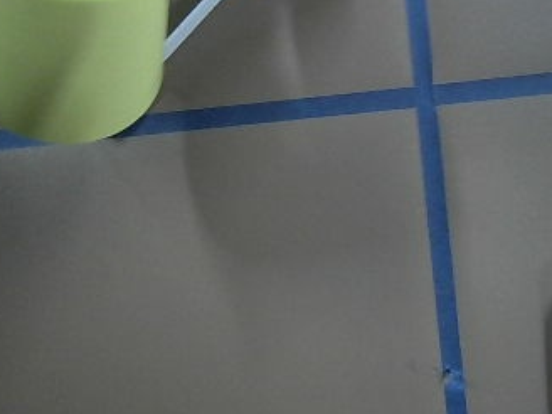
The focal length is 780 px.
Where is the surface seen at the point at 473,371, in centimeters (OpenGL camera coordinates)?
(9.3, -7.7, -36.0)

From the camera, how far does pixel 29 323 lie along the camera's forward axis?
385 mm

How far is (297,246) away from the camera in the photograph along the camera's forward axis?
0.371m

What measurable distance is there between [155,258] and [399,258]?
11.6 centimetres

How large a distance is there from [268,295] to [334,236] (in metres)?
0.042

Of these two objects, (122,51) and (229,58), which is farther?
(229,58)

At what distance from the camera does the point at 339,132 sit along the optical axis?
0.369 meters

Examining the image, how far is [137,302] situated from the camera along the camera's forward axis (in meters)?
0.379

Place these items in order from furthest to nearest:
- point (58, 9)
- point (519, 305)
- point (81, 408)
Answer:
point (81, 408), point (519, 305), point (58, 9)

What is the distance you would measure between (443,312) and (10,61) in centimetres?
21.7

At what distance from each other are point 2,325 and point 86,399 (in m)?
0.053

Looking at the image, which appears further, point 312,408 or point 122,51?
point 312,408

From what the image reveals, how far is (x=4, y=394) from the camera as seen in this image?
38.6cm

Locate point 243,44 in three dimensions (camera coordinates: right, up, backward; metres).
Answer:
(-0.015, 0.076, -0.374)

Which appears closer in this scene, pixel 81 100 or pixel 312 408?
pixel 81 100

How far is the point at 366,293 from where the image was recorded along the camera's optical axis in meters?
0.367

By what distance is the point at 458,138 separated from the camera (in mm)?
362

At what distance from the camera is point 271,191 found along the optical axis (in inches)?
14.65

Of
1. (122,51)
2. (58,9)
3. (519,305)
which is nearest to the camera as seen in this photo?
(58,9)

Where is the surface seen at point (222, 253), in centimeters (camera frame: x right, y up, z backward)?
(-2.5, -2.2, -37.4)

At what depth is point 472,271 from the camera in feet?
1.184

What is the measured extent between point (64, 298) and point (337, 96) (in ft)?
0.528
